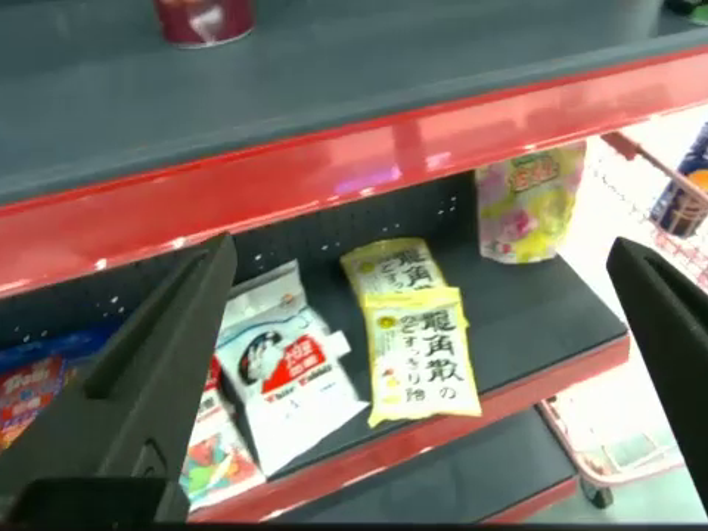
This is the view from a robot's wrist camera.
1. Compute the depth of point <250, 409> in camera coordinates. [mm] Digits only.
561
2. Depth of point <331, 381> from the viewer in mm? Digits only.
578
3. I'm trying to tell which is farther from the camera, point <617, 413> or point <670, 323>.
point <617, 413>
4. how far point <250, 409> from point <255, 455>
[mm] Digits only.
51
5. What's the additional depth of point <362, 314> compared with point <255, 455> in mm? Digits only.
122
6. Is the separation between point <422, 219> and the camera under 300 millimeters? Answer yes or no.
no
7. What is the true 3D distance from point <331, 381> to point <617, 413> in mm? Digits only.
853
